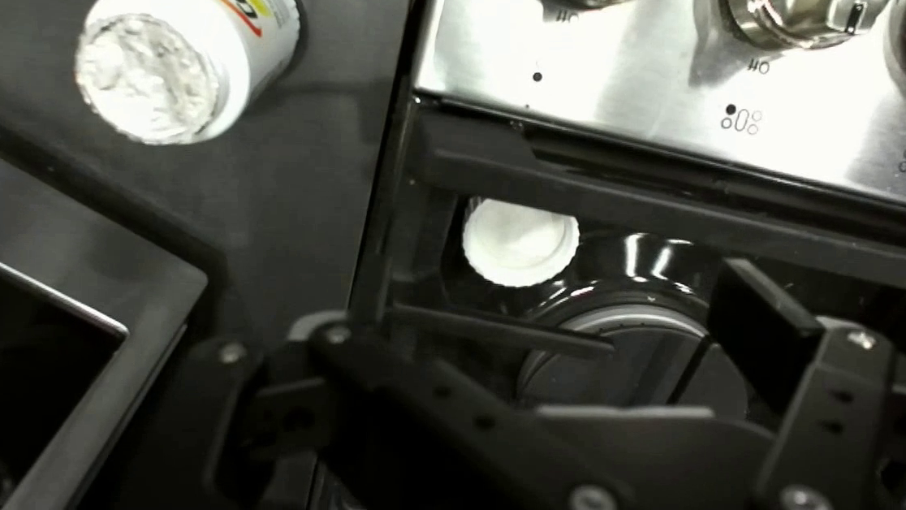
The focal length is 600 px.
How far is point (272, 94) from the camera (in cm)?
28.8
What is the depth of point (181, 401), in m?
0.095
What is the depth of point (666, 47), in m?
0.206
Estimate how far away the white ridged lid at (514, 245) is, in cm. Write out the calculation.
True size ≈ 4.8 cm
Opposite edges: (462, 234), (571, 258)
Apparent size = √((571 - 462)² + (258 - 234)²) = 112 px
Distance from the camera = focal length · true size / apparent size = 600 · 4.8 / 112 = 25.7 cm
